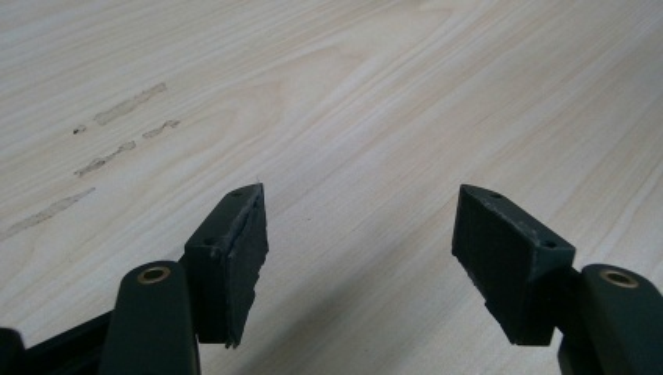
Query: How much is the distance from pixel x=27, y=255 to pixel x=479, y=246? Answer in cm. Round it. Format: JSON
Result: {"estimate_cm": 17}
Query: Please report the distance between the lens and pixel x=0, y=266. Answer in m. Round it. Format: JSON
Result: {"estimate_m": 0.14}
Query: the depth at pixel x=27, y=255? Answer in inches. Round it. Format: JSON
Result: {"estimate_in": 6}
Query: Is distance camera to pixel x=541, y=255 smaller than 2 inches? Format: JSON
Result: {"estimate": false}
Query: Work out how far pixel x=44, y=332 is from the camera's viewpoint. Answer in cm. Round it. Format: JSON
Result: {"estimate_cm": 13}
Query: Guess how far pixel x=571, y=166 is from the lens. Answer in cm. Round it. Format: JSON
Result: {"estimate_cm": 18}
